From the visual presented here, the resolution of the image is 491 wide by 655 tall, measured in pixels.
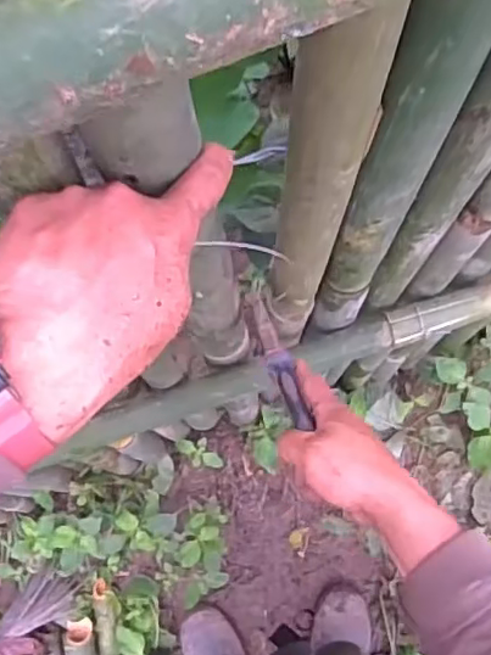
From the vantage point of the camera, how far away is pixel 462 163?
1.566 feet

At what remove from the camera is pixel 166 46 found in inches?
8.45

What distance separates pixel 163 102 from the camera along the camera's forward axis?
318 mm

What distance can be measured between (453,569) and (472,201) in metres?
0.286

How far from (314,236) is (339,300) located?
18.4cm

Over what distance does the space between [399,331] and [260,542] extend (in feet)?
2.291

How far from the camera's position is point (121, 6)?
0.680ft

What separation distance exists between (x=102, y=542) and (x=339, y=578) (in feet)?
1.517

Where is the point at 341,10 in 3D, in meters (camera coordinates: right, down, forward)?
(0.028, -0.089, 0.224)

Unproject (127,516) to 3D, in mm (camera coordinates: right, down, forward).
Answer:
(-217, 354, 1210)

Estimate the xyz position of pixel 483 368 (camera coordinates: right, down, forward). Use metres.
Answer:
(0.411, 0.084, 1.208)

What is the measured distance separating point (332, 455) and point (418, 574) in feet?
0.339

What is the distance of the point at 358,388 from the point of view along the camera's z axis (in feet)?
3.990

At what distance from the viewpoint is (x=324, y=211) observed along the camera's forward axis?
0.465 m

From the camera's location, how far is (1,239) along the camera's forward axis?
0.318 meters

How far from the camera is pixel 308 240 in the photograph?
0.507m

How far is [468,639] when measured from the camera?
41.2 centimetres

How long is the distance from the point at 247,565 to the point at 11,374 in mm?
1110
